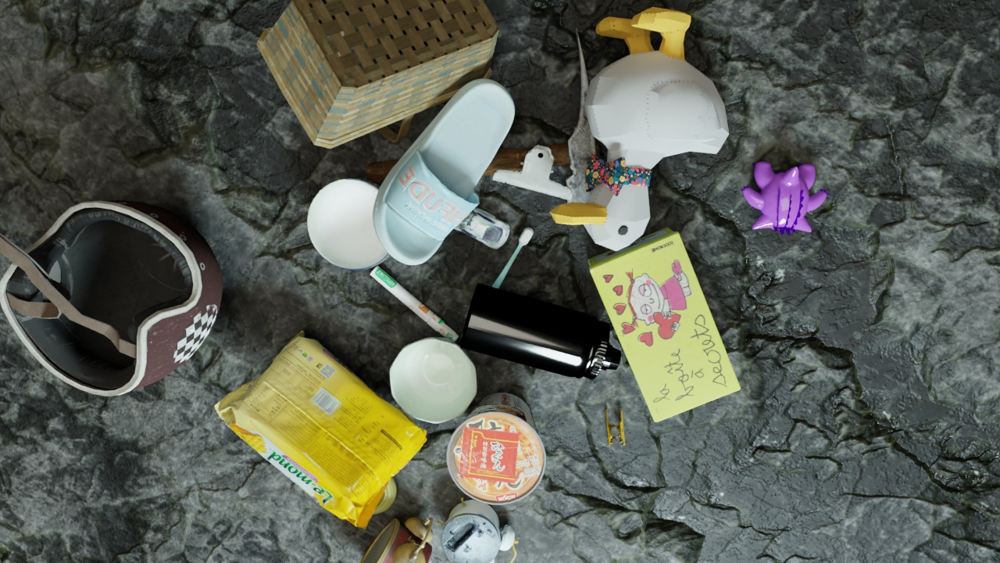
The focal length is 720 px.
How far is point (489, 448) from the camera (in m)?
0.883
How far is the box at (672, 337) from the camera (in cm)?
91.9
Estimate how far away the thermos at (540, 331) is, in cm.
92.5
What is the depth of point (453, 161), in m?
0.819
